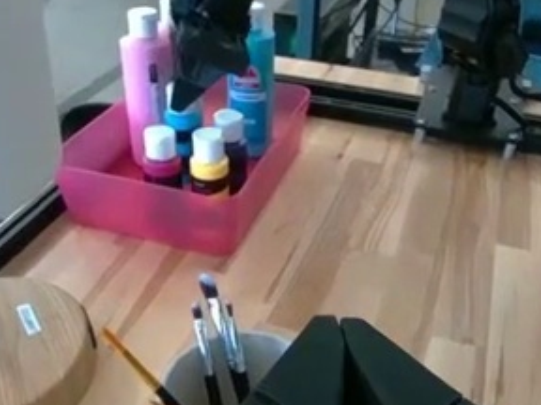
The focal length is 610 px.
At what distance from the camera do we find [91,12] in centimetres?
401.5

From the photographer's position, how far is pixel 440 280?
527mm

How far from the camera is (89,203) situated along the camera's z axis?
0.563m

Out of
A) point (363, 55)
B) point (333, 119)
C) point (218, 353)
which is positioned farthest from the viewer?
point (363, 55)

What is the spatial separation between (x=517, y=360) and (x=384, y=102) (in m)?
0.446

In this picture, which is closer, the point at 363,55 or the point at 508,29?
the point at 508,29

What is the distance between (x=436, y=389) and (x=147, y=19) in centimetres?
58.1

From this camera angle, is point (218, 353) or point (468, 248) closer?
point (218, 353)

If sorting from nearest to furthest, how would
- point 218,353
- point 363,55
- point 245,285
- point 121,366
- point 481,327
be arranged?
1. point 218,353
2. point 121,366
3. point 481,327
4. point 245,285
5. point 363,55

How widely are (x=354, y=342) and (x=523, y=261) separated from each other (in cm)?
51.2

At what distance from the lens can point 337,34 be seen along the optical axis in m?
2.358

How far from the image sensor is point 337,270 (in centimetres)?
53.5

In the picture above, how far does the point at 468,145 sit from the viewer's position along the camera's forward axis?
74.3 cm

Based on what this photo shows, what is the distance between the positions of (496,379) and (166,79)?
1.362ft

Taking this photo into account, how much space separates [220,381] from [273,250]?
0.833 ft

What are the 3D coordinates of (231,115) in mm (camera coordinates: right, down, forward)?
(-35, -79, 568)

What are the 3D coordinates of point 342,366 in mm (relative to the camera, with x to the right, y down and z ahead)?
(10, 23, 83)

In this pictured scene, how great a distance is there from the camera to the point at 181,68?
1.712ft

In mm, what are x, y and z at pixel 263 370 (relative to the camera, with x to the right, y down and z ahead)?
(-4, 90, 320)

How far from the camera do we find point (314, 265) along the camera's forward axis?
0.542 metres

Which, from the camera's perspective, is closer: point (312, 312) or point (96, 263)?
point (312, 312)

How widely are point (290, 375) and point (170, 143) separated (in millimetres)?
472

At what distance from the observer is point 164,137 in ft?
1.747
